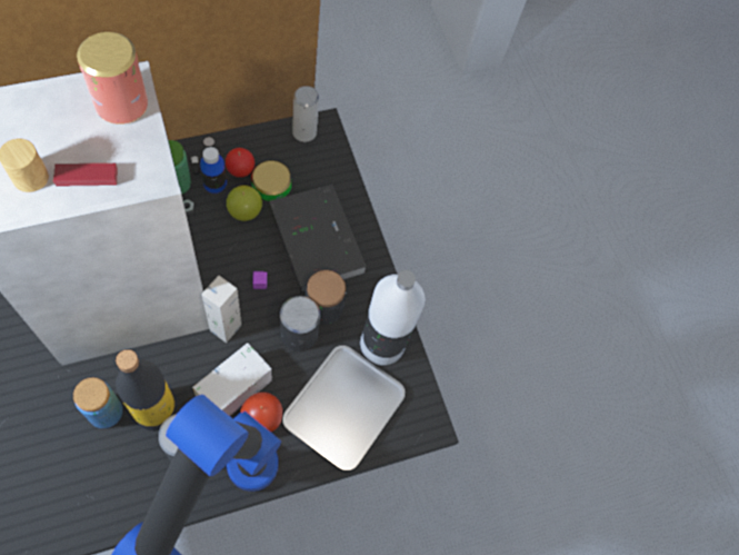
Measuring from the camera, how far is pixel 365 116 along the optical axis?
2758mm

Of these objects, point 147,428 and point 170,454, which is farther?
point 147,428

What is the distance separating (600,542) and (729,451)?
52.7 centimetres

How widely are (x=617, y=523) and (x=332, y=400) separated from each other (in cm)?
123.0

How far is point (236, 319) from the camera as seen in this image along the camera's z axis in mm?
1433

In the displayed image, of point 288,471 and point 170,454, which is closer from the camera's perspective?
point 170,454

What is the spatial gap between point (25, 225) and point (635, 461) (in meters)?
1.95

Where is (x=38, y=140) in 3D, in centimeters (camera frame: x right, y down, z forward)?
(-45.8, -18.9, 102.8)

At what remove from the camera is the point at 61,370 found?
4.623 ft

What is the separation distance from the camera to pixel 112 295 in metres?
1.22

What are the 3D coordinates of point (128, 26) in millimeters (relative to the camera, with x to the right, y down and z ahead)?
(-507, -528, 1569)

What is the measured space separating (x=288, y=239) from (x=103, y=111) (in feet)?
1.87

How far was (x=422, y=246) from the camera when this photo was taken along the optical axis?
2.56m

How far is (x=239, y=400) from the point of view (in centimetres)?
138.3

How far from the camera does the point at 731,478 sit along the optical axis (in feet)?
7.66

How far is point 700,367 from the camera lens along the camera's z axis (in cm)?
248.0
